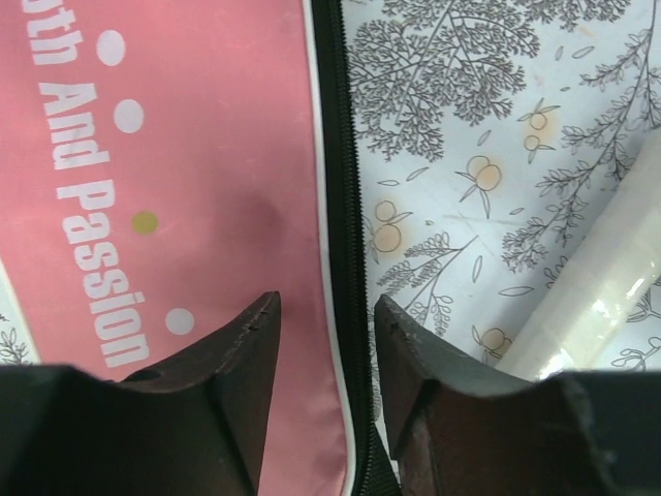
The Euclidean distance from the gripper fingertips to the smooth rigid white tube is 9.5cm.
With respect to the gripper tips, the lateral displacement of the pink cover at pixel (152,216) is 6.4cm left.
